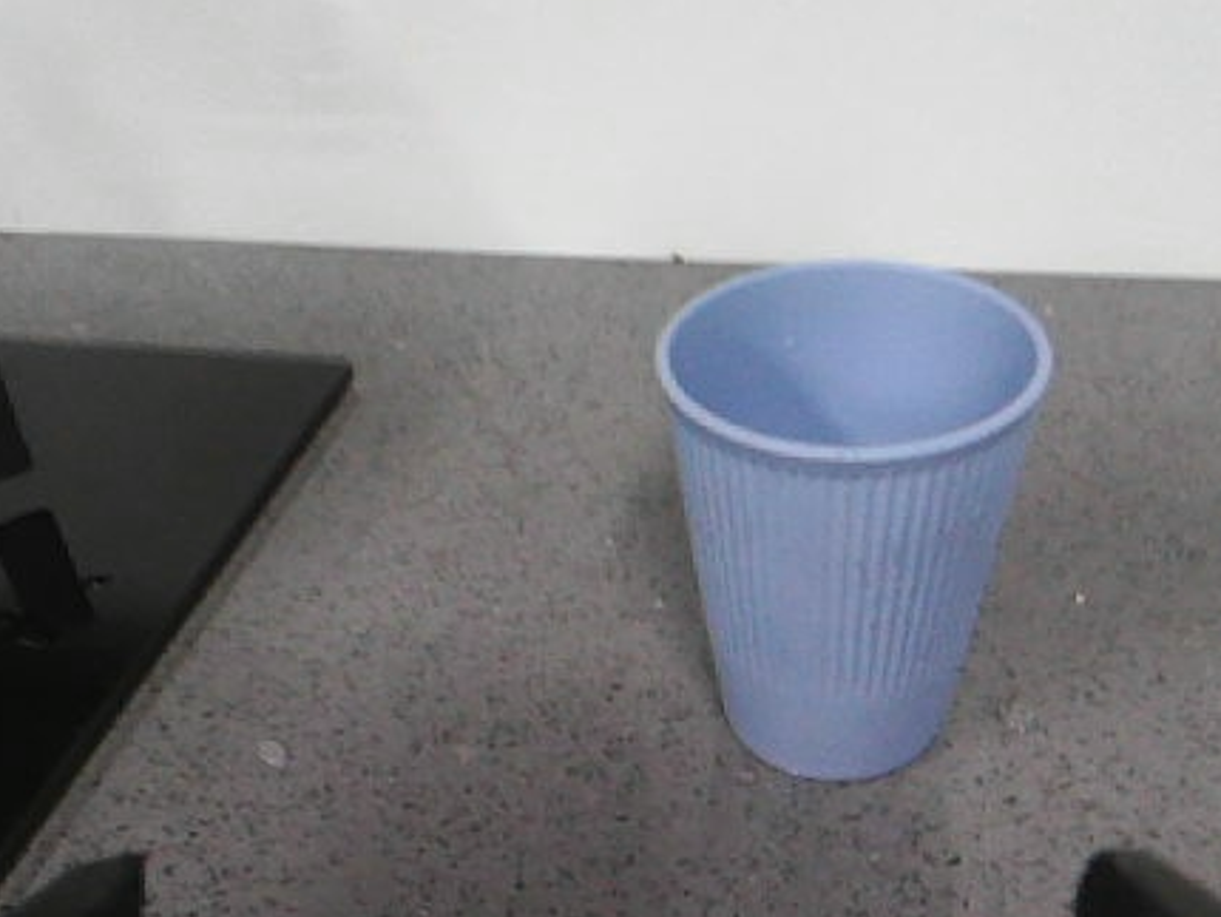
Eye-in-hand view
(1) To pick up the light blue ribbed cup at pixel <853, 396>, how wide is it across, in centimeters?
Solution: 7.1 centimetres
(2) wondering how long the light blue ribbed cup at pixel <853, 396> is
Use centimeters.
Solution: 11.9 centimetres
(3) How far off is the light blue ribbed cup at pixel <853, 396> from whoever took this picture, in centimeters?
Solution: 32.4 centimetres
